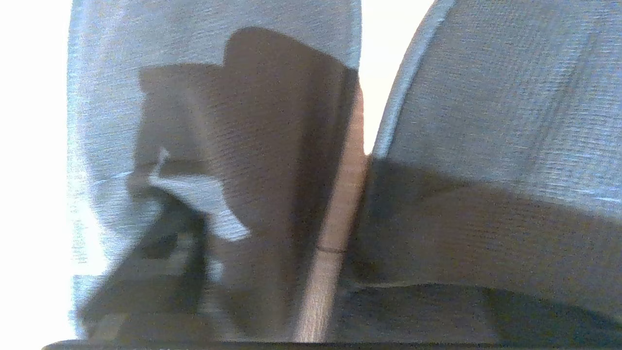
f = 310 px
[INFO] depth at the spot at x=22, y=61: 0.111 m
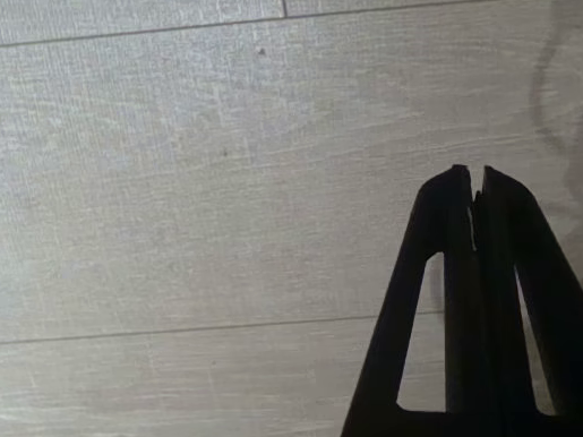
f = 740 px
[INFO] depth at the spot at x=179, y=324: 0.513 m
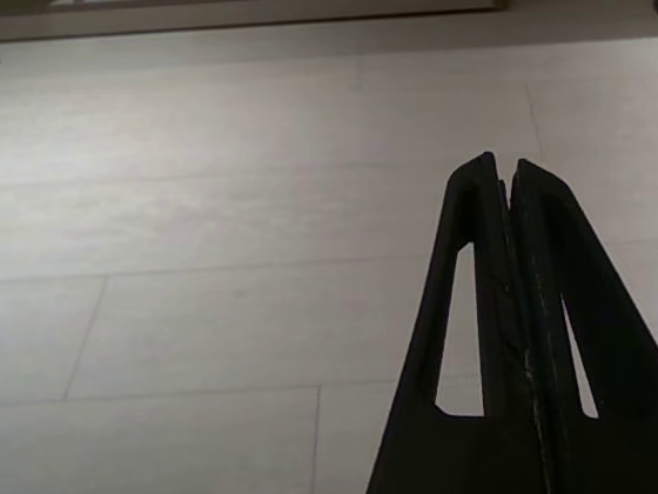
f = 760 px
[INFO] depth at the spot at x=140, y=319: 1.009 m
